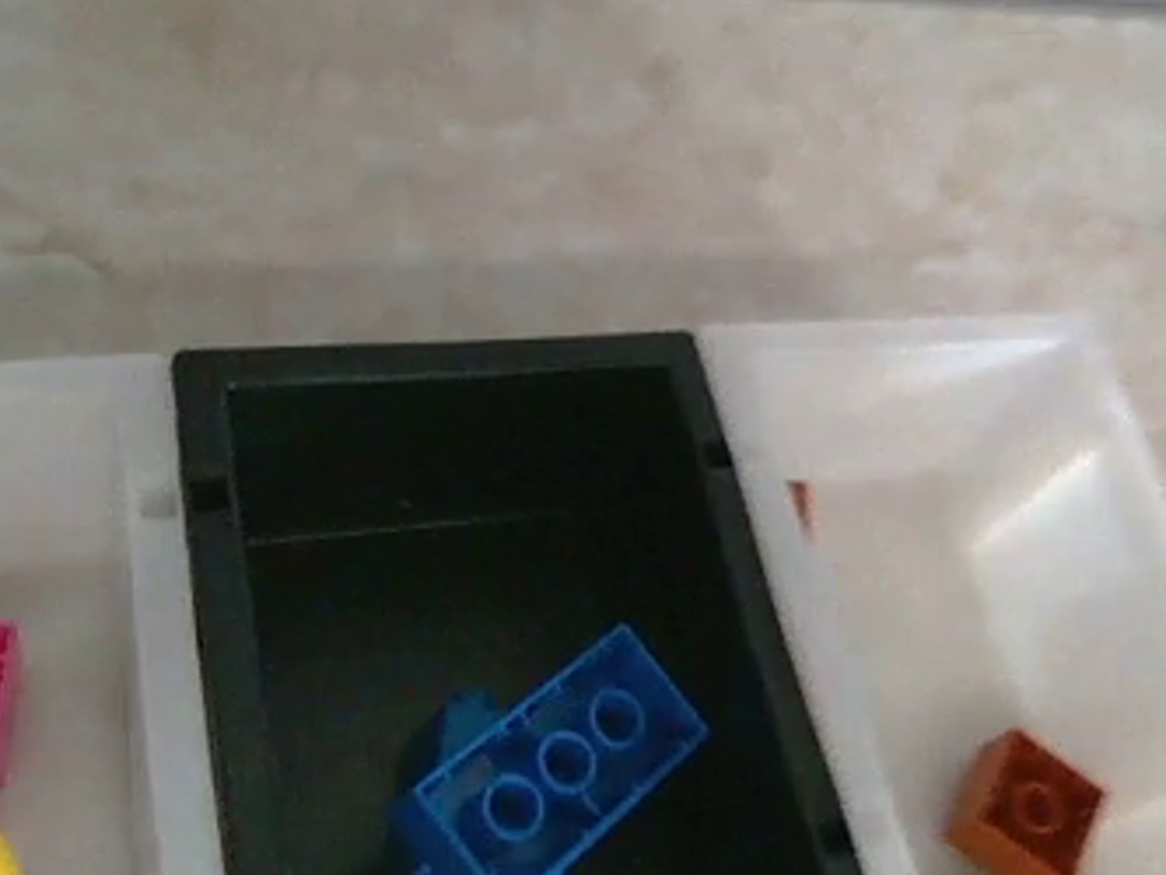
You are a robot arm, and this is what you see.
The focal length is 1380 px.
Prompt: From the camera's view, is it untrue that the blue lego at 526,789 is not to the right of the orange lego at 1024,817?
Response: no

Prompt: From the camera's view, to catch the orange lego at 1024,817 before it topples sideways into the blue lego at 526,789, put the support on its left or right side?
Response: left

